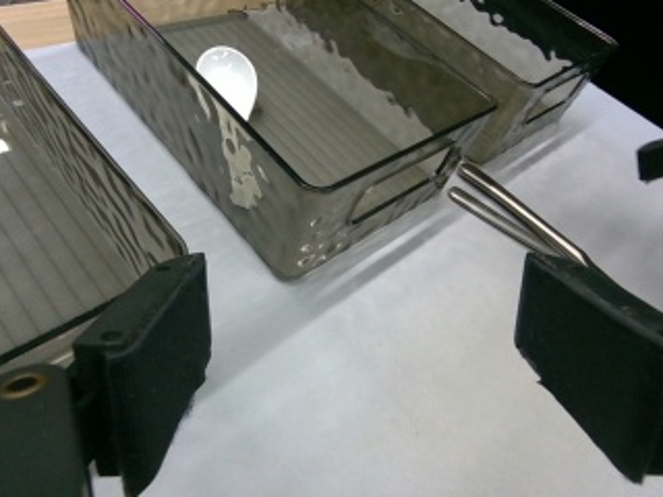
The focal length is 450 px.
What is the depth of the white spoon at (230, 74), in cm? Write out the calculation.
True size ~ 5.0 cm
Edge pixels: (206, 50), (256, 100)
Apparent size = sqrt((256 - 206)**2 + (100 - 50)**2) = 71 px
Depth = focal length * true size / apparent size = 450 * 5.0 / 71 = 31.7 cm
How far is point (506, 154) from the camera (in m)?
0.375
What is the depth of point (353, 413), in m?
0.216
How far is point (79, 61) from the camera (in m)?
0.319
